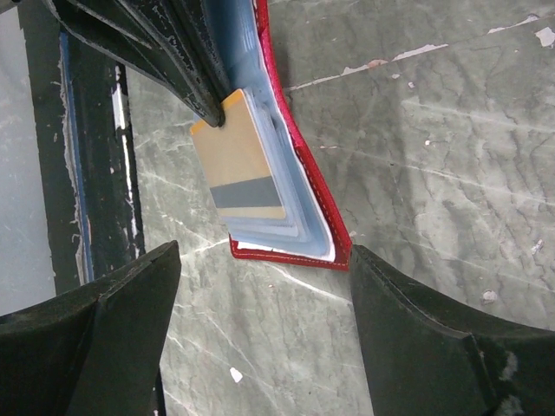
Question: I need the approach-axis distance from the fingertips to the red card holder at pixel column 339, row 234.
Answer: That'd be 1.0 centimetres.

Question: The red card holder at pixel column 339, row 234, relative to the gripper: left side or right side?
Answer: Going by the photo, right.

